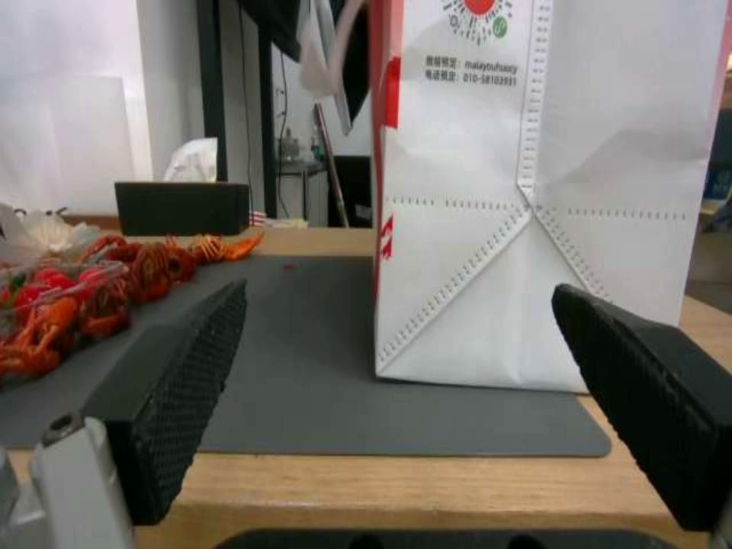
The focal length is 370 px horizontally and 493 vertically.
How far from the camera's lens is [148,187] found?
70.9cm

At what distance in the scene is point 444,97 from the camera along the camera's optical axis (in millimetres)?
222

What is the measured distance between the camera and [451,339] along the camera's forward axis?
249 mm

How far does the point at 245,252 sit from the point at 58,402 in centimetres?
34.8

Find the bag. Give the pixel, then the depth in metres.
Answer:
(534, 191), 0.233 metres

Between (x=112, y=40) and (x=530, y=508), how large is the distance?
37.60 inches

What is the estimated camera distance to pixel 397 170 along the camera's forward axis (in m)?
0.23

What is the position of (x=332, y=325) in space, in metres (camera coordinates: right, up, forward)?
(-0.029, -0.038, 0.347)

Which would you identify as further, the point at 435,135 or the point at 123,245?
the point at 123,245

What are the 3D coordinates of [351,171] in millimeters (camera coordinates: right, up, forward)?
(-100, 596, 2884)

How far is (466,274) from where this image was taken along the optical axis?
0.24 metres

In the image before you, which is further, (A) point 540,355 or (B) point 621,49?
(A) point 540,355

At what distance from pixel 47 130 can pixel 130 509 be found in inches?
39.66

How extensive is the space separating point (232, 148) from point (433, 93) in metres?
0.93

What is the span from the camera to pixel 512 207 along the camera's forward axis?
23.5 cm

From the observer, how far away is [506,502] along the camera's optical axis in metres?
0.17

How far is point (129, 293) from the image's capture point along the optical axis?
377mm

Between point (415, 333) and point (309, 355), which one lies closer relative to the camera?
point (415, 333)
